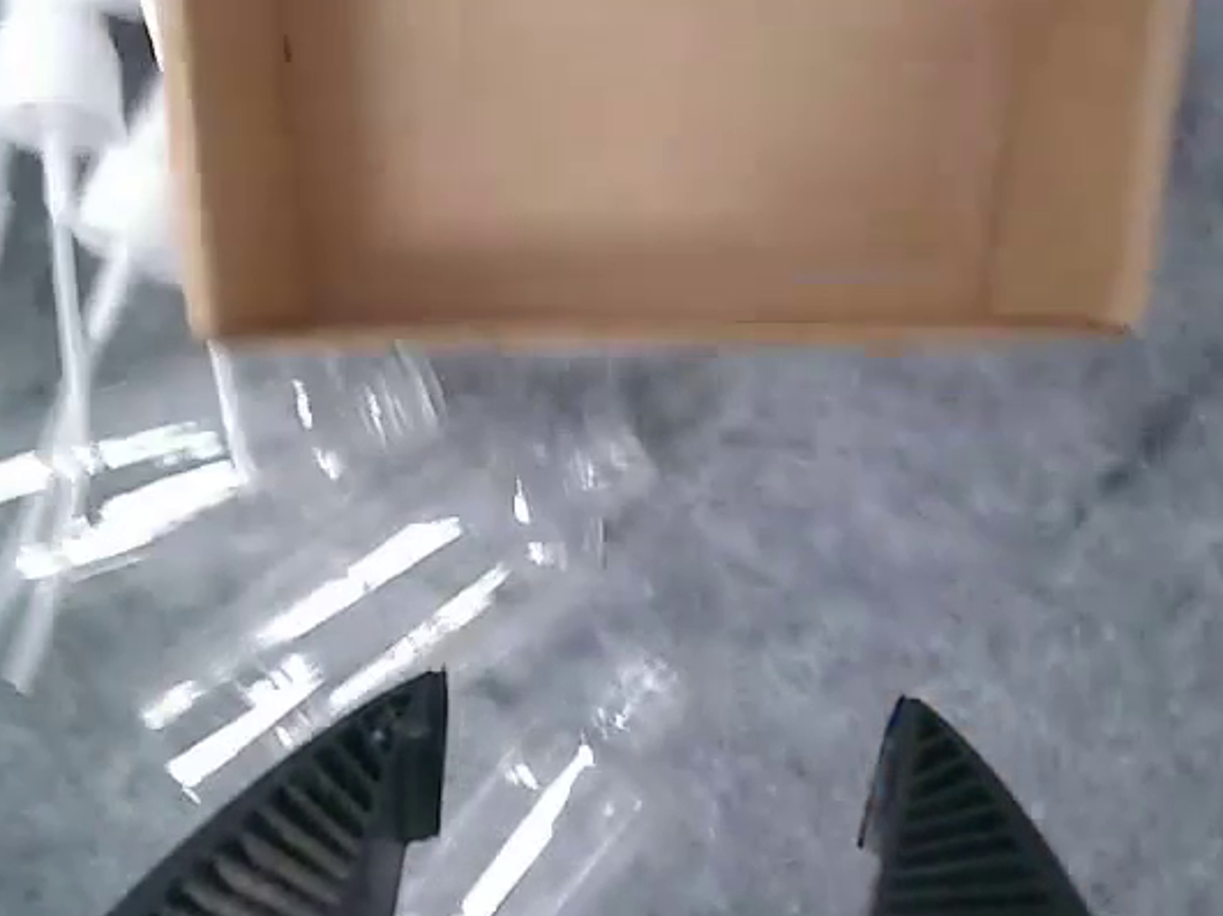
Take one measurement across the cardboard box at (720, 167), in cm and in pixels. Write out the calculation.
Real size ≈ 16.3 cm
Edges: (171, 167), (1166, 167)
Apparent size = 1166 - 171 = 995 px
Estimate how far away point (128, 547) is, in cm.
24.3
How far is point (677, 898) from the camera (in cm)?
25.5
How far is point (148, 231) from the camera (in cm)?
21.3
